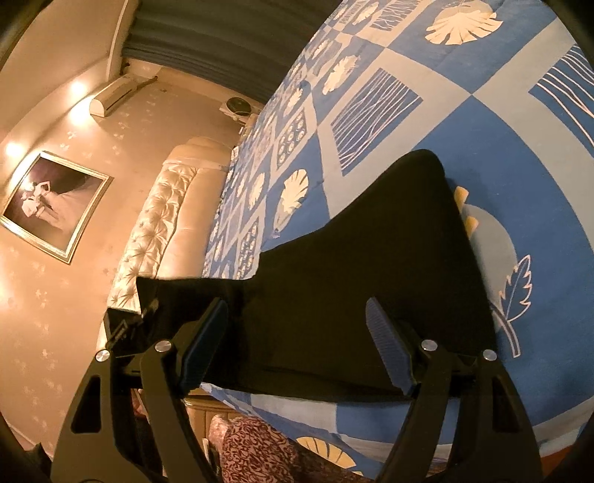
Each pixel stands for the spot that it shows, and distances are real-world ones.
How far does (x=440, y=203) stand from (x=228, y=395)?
573 millimetres

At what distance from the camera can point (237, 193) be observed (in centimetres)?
107.3

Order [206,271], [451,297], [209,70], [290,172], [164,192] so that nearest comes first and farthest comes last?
[451,297]
[290,172]
[206,271]
[164,192]
[209,70]

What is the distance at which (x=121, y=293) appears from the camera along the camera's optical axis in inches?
41.27

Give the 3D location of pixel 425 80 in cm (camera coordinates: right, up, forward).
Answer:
(15.2, 19.0, 18.8)

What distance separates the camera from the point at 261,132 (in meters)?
1.092

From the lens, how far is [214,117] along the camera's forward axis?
2.362 meters

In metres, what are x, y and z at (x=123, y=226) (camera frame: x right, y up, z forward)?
(-1.359, 0.107, 1.402)

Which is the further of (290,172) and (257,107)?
(257,107)

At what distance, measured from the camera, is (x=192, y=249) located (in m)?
1.326

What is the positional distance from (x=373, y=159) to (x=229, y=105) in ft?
9.075

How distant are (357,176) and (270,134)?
0.692 meters

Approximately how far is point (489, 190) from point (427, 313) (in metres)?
0.098

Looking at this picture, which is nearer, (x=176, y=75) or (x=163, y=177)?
(x=163, y=177)

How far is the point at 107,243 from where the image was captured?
1.283 m

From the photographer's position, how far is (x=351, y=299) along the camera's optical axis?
7.58 inches

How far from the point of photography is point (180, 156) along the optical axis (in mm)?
1664

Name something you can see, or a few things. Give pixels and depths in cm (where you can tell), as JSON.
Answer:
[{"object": "patterned red-brown cloth", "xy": [256, 446]}, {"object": "tufted cream headboard", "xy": [163, 226], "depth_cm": 135.7}, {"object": "blue patterned bedspread", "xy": [520, 156]}]
